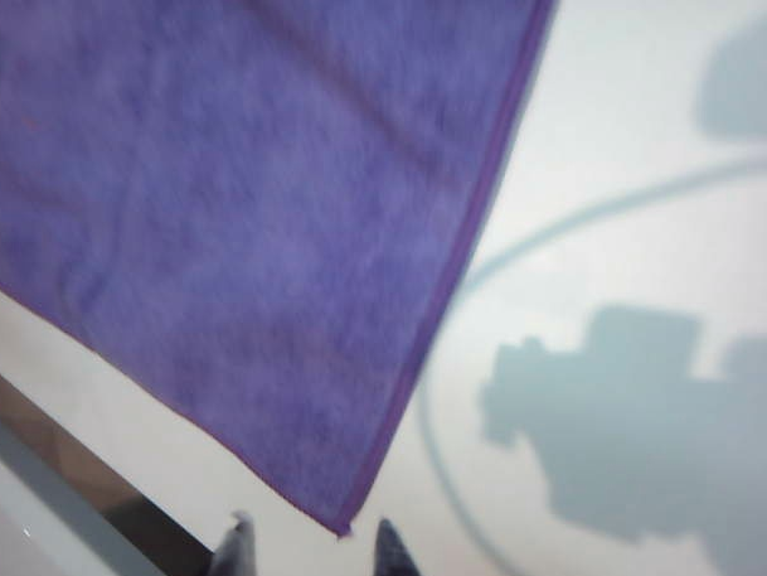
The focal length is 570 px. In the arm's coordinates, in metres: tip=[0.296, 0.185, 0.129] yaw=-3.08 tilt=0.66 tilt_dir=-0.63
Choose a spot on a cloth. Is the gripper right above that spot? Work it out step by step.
Cloth: pixel (233, 192)
Where the gripper would land: (503, 388)
Error right in the picture ≈ -0.103 m
Error up in the picture ≈ 0.059 m
Picture right, in the arm's axes = (cos(yaw), sin(yaw)) = (cos(-3.08), sin(-3.08)) = (-0.998, -0.062)
Picture up, in the arm's axes = (-sin(yaw), cos(yaw)) = (0.062, -0.998)
Move = error right × picture right + error up × picture up = -0.103 × (-0.998, -0.062) + 0.059 × (0.062, -0.998) = (0.106, -0.052) m
New position = tip + move = (0.296, 0.185) + (0.106, -0.052) = (0.402, 0.133) m
Distance to move = √(0.106² + (-0.052)²) = 0.118 m
Lined up (within 0.02 m)? 0.118 ≥ 0.02, so no
